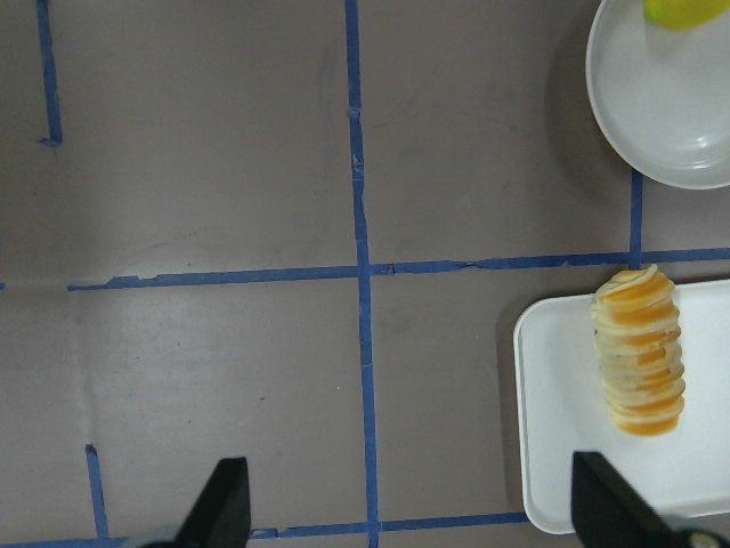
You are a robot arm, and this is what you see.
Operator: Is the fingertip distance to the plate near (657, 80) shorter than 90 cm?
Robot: Yep.
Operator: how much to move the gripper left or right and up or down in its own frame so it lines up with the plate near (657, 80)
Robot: Right: 22.6 cm, up: 18.5 cm.
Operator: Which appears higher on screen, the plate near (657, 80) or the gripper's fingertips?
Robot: The plate near (657, 80).
